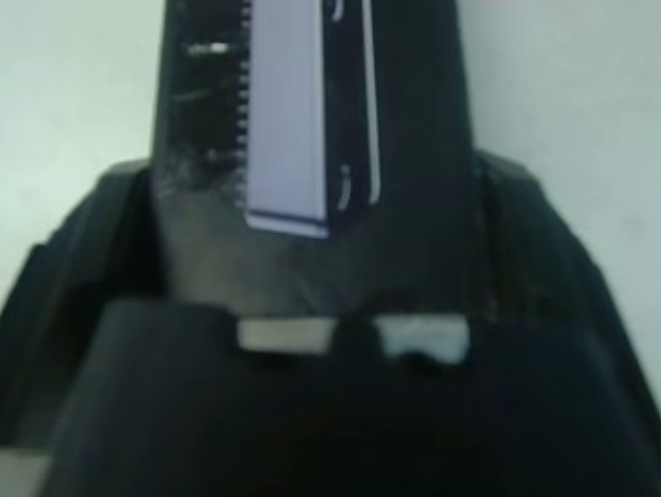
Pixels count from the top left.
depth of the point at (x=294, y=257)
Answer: 8.9 centimetres
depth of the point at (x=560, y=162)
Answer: 14.2 centimetres
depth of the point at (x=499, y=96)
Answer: 14.3 centimetres
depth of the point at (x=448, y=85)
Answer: 9.6 centimetres
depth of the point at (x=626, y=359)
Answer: 7.3 centimetres
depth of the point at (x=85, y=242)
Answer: 8.3 centimetres
